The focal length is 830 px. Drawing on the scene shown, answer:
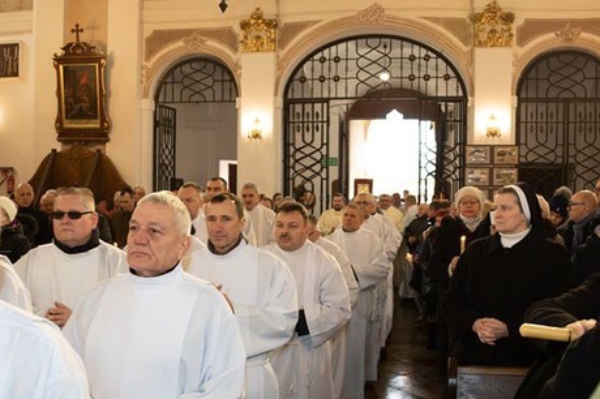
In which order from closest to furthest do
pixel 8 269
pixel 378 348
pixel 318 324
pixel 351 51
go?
1. pixel 8 269
2. pixel 318 324
3. pixel 378 348
4. pixel 351 51

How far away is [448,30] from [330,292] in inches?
428

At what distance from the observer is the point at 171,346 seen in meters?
3.45

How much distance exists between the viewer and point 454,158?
17.1m

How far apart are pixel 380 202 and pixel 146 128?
16.7 feet

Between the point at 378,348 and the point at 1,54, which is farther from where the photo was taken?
the point at 1,54

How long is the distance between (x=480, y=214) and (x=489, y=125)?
7548 millimetres

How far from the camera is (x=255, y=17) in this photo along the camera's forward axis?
54.0ft

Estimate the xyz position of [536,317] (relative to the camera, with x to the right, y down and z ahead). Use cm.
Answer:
(98, 49, 342)

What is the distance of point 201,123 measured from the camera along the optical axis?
22901mm

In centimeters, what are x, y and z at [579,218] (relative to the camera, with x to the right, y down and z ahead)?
(265, 18, 790)

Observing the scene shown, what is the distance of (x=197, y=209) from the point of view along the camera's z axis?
29.2 ft

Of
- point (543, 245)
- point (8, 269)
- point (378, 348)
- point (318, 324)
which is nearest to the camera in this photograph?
point (8, 269)

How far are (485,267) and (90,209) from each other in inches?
96.8

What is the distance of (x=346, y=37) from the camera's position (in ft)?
54.7

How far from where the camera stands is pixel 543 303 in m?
3.66

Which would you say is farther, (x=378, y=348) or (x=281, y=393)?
(x=378, y=348)

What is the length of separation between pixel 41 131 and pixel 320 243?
11.6 meters

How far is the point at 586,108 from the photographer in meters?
17.5

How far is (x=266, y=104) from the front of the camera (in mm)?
16585

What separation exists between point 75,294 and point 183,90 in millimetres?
14179

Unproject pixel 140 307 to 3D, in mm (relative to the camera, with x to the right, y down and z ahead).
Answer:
(-695, 468, 3556)

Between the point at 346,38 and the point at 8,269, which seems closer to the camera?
the point at 8,269
